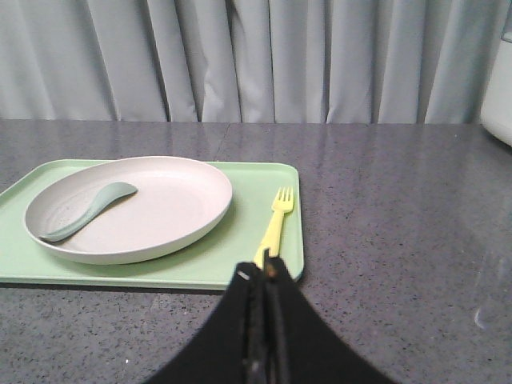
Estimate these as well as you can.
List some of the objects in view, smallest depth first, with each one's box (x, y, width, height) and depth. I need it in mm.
- green tray: [0, 159, 304, 131], 388 mm
- yellow fork: [254, 187, 40, 82], 485 mm
- gray-green spoon: [39, 182, 99, 60], 491 mm
- gray curtain: [0, 0, 510, 123], 767 mm

